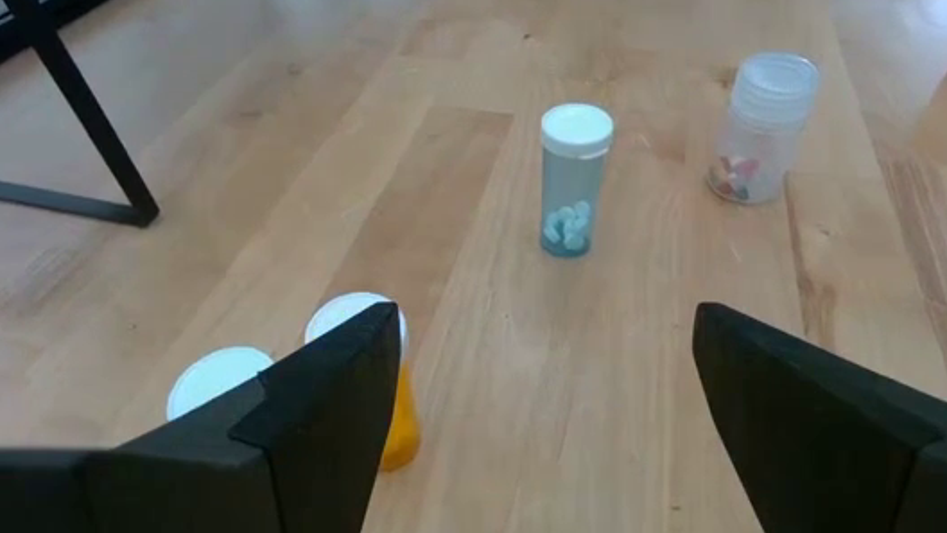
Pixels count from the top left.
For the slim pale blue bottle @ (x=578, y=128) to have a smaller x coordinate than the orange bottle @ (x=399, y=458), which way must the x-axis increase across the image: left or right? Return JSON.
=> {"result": "left"}
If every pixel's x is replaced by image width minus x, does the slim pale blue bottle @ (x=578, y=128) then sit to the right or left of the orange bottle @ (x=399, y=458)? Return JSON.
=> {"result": "left"}
